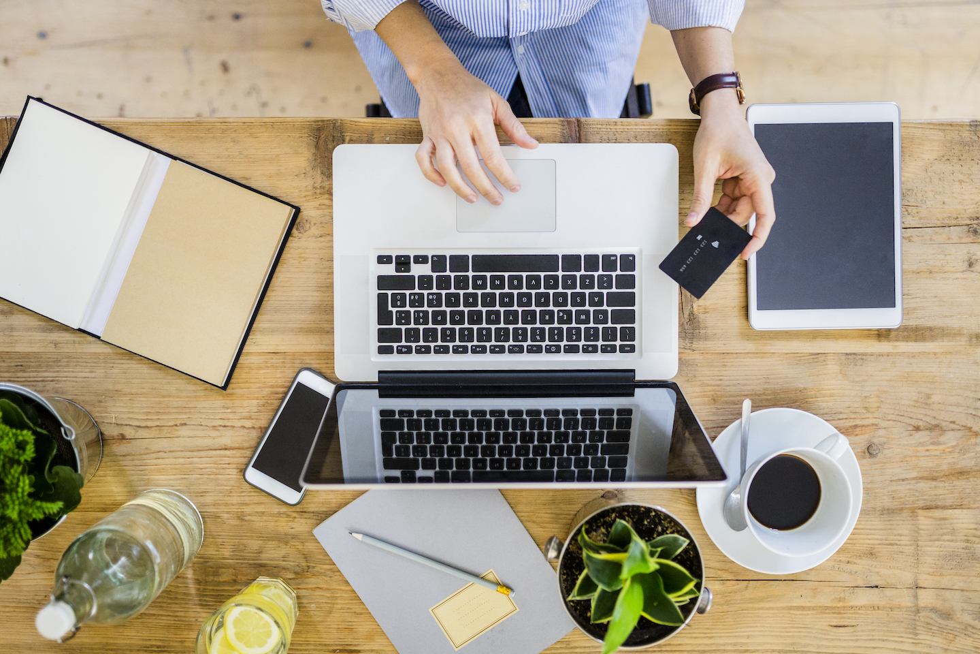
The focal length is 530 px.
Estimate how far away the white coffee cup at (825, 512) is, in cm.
68.2
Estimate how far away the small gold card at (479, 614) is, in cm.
73.7
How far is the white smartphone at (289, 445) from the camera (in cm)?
75.3
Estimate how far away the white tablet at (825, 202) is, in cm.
72.8
